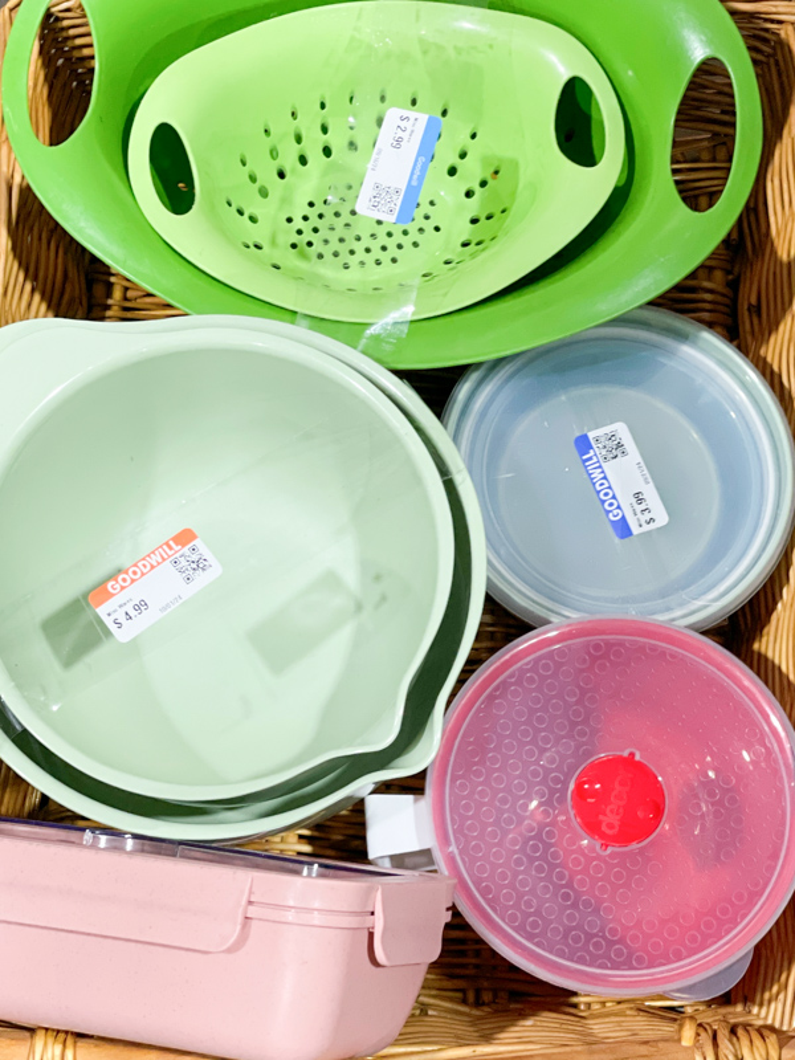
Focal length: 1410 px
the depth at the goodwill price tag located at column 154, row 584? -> It's 63.0 cm away.
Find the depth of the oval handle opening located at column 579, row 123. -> Its depth is about 65.4 cm.
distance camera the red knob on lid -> It's 58.7 cm away.
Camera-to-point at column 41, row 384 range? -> 56.8 cm, roughly.
